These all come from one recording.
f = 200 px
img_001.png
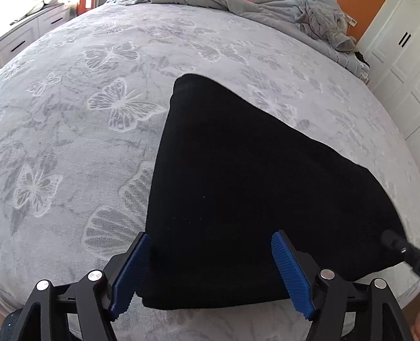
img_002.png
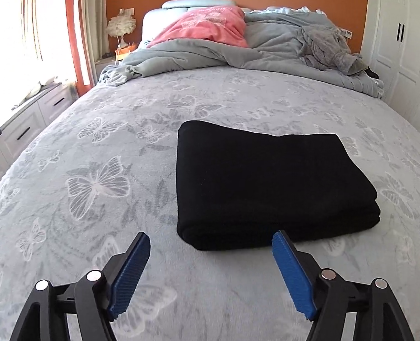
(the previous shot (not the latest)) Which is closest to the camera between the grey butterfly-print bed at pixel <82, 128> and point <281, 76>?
the grey butterfly-print bed at pixel <82, 128>

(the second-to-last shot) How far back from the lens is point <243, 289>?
13.1 cm

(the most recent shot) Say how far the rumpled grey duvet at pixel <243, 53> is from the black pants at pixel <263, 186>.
88.1 cm

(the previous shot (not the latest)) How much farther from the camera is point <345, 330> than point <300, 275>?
8.3 cm

